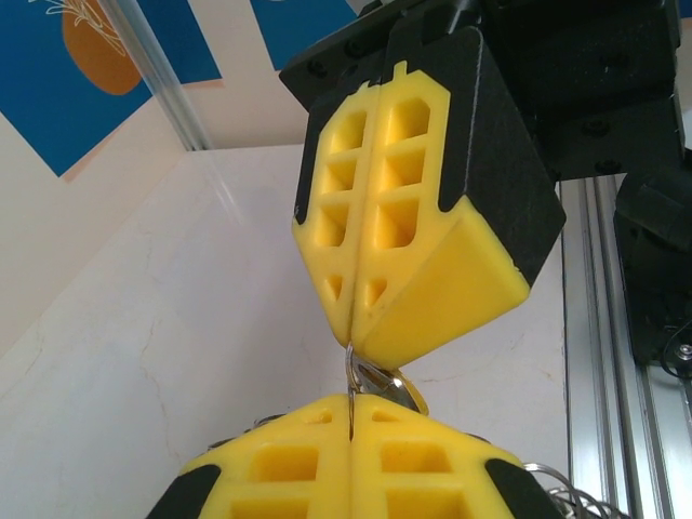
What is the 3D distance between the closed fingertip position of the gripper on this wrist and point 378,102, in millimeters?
73

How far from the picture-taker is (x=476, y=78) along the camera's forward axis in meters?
0.082

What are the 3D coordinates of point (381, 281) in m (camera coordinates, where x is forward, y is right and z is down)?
(0.089, 0.007, 0.005)

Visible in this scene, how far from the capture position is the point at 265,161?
2.552ft

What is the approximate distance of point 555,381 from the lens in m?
0.378

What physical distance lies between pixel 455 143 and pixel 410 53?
30mm

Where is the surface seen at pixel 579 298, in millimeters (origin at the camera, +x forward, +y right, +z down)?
(433, 238, 41)

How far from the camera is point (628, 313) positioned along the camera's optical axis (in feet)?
1.322

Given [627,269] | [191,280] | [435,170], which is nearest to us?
[435,170]

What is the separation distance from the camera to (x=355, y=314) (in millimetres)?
91

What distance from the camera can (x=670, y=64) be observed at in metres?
0.094

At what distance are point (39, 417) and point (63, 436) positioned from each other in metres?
0.053

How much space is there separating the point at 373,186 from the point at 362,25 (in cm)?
5.4

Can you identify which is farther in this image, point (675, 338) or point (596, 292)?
point (596, 292)

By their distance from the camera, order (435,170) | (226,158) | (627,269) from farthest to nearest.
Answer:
(226,158)
(627,269)
(435,170)

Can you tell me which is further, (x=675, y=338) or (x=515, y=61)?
(x=675, y=338)

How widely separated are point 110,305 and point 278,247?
255 millimetres

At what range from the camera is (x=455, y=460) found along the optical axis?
0.065 m

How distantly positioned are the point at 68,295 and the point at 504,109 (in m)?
0.726

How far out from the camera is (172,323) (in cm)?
54.7

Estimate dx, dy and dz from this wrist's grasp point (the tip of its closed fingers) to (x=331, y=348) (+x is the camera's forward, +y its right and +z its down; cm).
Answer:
(36.9, -1.8, 6.3)

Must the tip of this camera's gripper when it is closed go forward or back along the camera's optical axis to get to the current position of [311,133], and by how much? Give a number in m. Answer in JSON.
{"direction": "forward", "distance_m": 0.026}

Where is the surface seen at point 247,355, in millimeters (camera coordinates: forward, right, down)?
(483, -113, 110)

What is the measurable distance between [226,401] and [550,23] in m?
0.443

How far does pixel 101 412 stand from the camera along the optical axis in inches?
18.79

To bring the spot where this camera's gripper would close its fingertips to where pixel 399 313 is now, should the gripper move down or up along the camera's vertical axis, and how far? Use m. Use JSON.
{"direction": "up", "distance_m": 0.024}

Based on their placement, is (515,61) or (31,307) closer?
(515,61)
